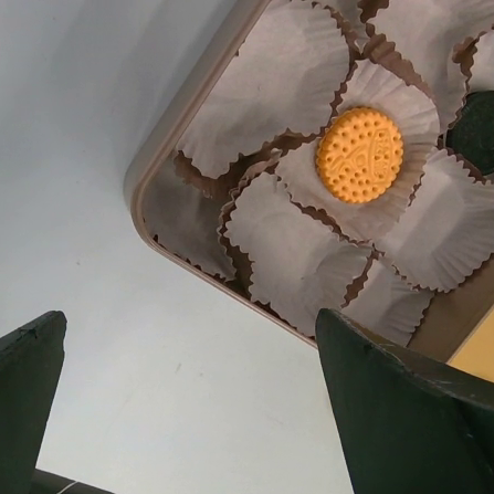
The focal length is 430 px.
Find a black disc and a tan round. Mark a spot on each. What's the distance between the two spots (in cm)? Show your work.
Black disc: at (486, 132), depth ≈ 23.6 cm
Tan round: at (359, 154), depth ≈ 22.4 cm
Offset across the image ≈ 7.6 cm
Depth offset = 23.6 - 22.4 = 1.2 cm
Distance = sqrt(offset across the image^2 + depth offset^2) = sqrt(7.6^2 + 1.2^2) = 7.7 cm
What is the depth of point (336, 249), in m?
0.23
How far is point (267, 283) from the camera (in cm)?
21.8
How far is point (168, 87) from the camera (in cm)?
20.8
